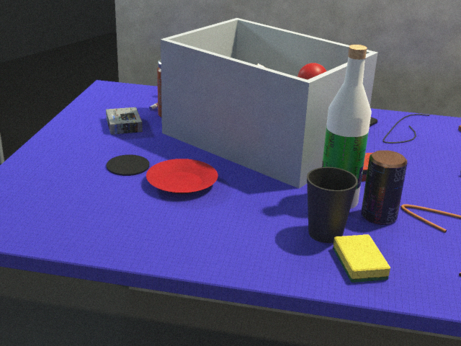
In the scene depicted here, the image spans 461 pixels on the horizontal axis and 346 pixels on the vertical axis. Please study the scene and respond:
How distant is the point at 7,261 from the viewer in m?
1.06

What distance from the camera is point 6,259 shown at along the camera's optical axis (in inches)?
41.70

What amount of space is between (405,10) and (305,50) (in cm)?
44.2

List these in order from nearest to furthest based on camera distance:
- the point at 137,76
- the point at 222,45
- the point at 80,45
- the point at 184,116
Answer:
the point at 184,116
the point at 222,45
the point at 137,76
the point at 80,45

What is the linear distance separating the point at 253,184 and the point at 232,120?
143 mm

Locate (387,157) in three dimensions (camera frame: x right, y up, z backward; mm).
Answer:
(275, 27, -1139)

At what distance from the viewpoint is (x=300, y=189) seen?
4.192ft

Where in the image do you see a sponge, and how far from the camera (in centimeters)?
(361, 258), 103.4 centimeters

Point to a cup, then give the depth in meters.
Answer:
(329,202), 1.064 meters

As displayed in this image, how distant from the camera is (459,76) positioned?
1.79 m

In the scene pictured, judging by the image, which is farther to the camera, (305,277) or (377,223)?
(377,223)

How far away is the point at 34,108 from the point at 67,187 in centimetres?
274.5

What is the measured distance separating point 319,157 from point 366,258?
0.32m

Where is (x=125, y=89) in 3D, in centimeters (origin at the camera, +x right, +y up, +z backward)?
(-28.0, 22.4, -173.0)

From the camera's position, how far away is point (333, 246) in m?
1.09

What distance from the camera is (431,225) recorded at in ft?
3.84

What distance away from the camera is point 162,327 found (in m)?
2.19

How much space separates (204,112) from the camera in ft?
4.52

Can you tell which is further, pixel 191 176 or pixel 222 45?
pixel 222 45
